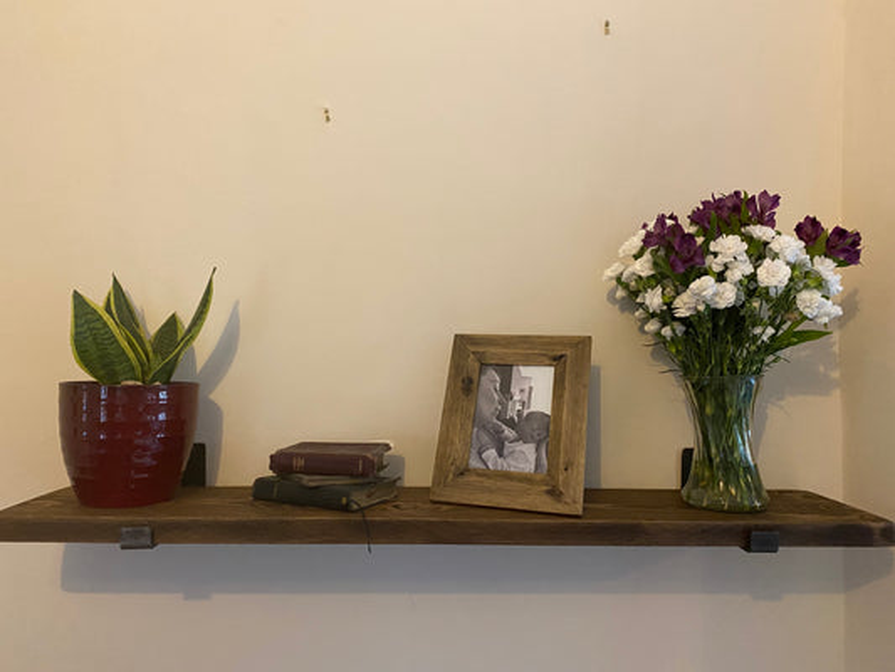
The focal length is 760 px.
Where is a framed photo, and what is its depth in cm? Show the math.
Position in the image: (514, 424)
Endpoints: (499, 508), (531, 336)
Size in pixels = sqrt((531 - 499)^2 + (508 - 336)^2) = 175 px
Actual size ≈ 24.5 cm
Depth = focal length * actual size / size in pixels = 760 * 24.5 / 175 = 106.4 cm
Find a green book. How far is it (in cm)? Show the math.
Position in the image: (326, 493)
Endpoints: (252, 491), (397, 494)
Size in pixels = sqrt((397 - 252)^2 + (494 - 491)^2) = 145 px
Actual size ≈ 19.8 cm
Depth = focal length * actual size / size in pixels = 760 * 19.8 / 145 = 103.8 cm
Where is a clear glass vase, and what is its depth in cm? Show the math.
Position in the image: (724, 446)
Endpoints: (719, 377), (729, 511)
Size in pixels = sqrt((729 - 719)^2 + (511 - 377)^2) = 134 px
Actual size ≈ 18.7 cm
Depth = focal length * actual size / size in pixels = 760 * 18.7 / 134 = 106.1 cm
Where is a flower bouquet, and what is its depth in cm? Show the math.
Position in the image: (732, 320)
Endpoints: (712, 508), (743, 195)
Size in pixels = sqrt((743 - 712)^2 + (508 - 195)^2) = 315 px
Actual size ≈ 43.4 cm
Depth = focal length * actual size / size in pixels = 760 * 43.4 / 315 = 104.7 cm
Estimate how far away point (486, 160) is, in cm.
119.7
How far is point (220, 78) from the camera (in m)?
1.197
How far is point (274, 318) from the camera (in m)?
1.190
